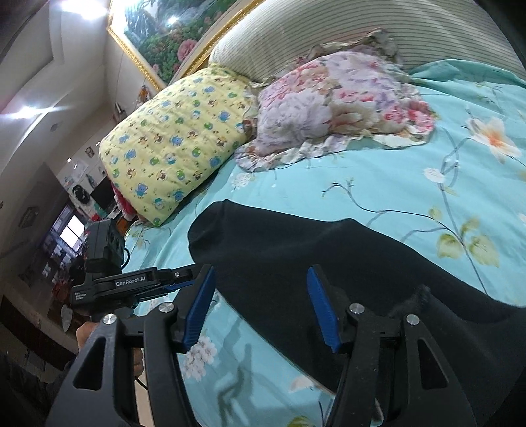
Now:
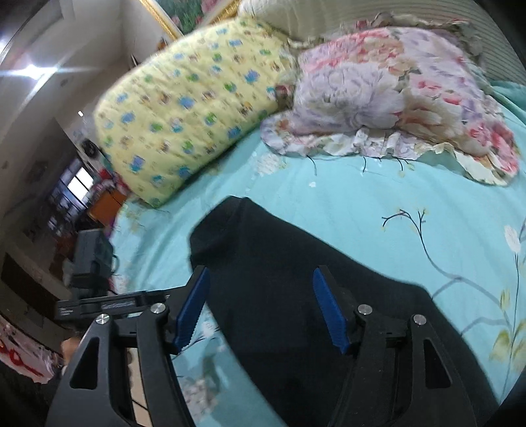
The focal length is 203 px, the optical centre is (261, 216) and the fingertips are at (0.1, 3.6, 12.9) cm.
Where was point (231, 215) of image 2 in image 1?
[217, 213]
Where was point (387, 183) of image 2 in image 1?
[324, 170]
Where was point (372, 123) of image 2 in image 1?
[312, 134]
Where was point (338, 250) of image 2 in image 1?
[290, 215]
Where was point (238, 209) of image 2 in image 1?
[221, 208]
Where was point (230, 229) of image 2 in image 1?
[217, 222]
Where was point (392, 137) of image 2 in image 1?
[327, 140]
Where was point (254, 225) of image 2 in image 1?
[234, 214]
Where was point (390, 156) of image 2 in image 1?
[326, 153]
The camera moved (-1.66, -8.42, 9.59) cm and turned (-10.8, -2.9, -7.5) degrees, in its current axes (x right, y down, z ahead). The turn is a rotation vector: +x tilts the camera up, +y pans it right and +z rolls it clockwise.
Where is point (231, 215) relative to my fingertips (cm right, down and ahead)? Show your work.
Match in image 1: (217, 213)
Lens distortion: small
Without the rotation = (217, 213) rotated by (10.8, 2.9, 7.5) degrees = (230, 169)
Parallax in y = 169 - 215 = -46 px
Pixels from centre = 169 - 216 = -47 px
Depth = (focal length * move down - pixels from centre * move ahead) / parallax = (203 * (-8.42) - (-47) * 9.59) / (-46) = (-1709.26 - (-450.73)) / (-46) = -1258.53 / (-46) = 27.4 cm
Right of the camera = (x - centre x) * depth / focal length = (231 - 261) * 27.4 / 203 = -4.0 cm
Down from the camera = (y - centre y) * depth / focal length = (215 - 216) * 27.4 / 203 = -0.1 cm
From the fingertips = (right, down, depth) - fingertips = (-4.0, -0.1, 27.4) - (0.1, 3.6, 12.9) = (-4.1, -3.7, 14.5) cm
Between the fingers? no
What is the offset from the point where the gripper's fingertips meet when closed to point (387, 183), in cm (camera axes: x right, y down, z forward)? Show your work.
Match in image 1: (324, 170)
Lens distortion: large, but it has little effect on this depth
Without the rotation = (324, 170) rotated by (10.8, 2.9, 7.5) degrees = (348, 137)
Parallax in y = 137 - 183 = -46 px
Pixels from centre = 137 - 216 = -79 px
Depth = (focal length * move down - pixels from centre * move ahead) / parallax = (203 * (-8.42) - (-79) * 9.59) / (-46) = (-1709.26 - (-757.61)) / (-46) = -951.65 / (-46) = 20.7 cm
Right of the camera ~ 15.1 cm
Down from the camera ~ -4.0 cm
From the fingertips = (right, down, depth) - fingertips = (15.1, -4.0, 20.7) - (0.1, 3.6, 12.9) = (15.0, -7.6, 7.8) cm
Between the fingers? no
